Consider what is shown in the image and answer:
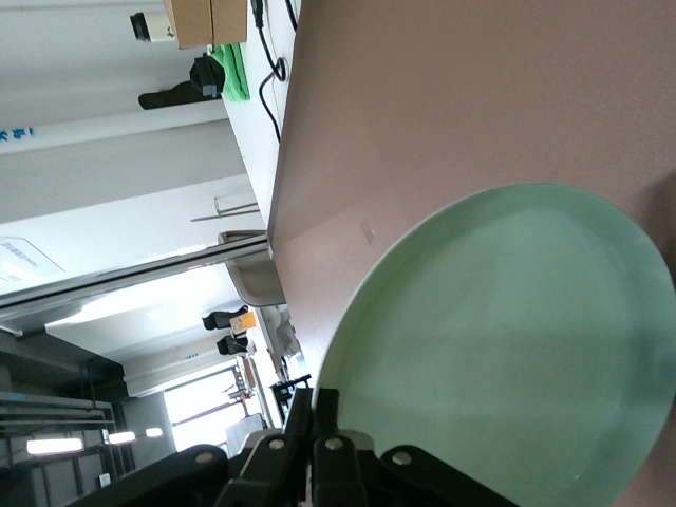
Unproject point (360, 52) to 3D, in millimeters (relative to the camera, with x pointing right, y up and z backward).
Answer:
(18, 193, -382)

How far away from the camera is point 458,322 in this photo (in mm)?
164

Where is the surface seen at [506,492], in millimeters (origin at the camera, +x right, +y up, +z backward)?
(74, -105, -182)

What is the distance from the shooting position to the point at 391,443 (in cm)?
16.8

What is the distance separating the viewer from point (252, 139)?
38.46 inches

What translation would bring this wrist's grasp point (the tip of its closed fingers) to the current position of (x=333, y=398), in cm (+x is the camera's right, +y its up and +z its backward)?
(0.7, 1.1, 1.5)

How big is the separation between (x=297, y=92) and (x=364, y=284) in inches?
19.79

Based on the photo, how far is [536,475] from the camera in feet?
0.60

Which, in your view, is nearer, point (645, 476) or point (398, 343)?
point (398, 343)

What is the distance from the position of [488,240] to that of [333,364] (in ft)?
0.24

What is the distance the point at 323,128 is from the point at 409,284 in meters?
0.41

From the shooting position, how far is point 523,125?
0.23 metres

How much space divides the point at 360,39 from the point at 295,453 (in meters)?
0.37

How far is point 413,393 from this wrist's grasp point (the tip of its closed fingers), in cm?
4.1

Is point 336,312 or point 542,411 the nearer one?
point 542,411

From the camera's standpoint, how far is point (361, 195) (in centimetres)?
47.1

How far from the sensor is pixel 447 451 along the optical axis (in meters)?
0.18

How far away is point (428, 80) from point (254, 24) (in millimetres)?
524

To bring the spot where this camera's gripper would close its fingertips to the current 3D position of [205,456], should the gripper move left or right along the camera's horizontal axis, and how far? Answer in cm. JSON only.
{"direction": "left", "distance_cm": 2.6}

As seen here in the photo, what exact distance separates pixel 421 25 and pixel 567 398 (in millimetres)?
255

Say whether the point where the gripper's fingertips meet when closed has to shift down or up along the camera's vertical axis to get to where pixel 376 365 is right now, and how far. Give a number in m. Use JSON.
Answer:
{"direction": "up", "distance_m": 0.020}

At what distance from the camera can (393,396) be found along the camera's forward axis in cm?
16.7

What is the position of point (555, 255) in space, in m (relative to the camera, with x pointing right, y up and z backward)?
(0.082, 0.001, -0.156)

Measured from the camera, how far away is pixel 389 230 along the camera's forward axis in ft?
1.41

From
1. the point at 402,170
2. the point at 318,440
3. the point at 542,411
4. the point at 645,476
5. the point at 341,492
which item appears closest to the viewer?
the point at 341,492

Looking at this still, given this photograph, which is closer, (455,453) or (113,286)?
(455,453)

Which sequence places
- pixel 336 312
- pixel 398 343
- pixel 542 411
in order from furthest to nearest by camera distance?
pixel 336 312
pixel 542 411
pixel 398 343
